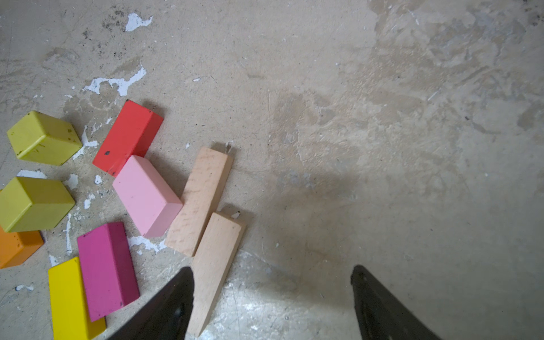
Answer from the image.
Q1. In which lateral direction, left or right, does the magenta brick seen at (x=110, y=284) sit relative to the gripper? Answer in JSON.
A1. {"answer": "left"}

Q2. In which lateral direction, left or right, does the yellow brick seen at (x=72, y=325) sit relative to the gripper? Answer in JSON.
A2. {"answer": "left"}

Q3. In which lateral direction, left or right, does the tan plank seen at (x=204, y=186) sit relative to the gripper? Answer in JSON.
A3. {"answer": "left"}

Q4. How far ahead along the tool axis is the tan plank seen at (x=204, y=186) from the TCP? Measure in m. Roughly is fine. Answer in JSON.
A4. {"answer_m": 0.07}

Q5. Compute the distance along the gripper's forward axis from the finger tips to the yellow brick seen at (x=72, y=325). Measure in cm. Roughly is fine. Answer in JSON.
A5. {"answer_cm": 2}

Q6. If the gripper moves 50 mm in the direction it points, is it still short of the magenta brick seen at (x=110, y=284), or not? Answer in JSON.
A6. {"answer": false}

